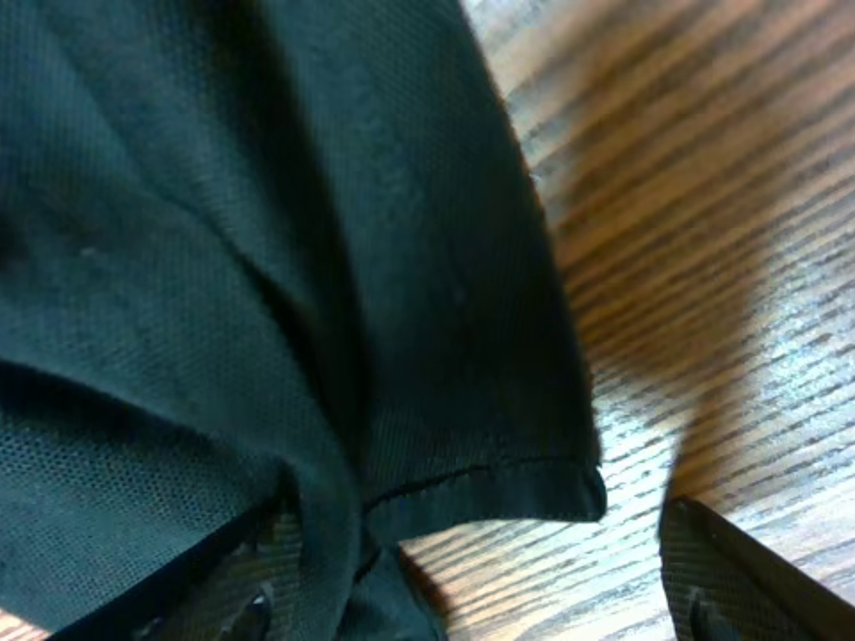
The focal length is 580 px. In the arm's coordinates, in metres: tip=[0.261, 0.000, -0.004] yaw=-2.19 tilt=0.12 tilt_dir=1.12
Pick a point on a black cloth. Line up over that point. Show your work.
Black cloth: pixel (241, 314)
Spot straight below the gripper: (478, 525)
Error right in the picture: about -0.032 m
Error up in the picture: about 0.038 m
Picture right, in the arm's axes = (cos(yaw), sin(yaw)) = (cos(-2.19), sin(-2.19)) = (-0.580, -0.814)
Picture up, in the arm's axes = (-sin(yaw), cos(yaw)) = (0.814, -0.580)
Move = error right * picture right + error up * picture up = -0.032 * (-0.580, -0.814) + 0.038 * (0.814, -0.580) = (0.049, 0.004) m
Target = tip + move = (0.261, 0.000) + (0.049, 0.004) = (0.310, 0.004) m
Length of the move = sqrt(0.049^2 + 0.004^2) = 0.049 m
Lined up before the move (within 0.02 m)? 0.049 >= 0.02, so no
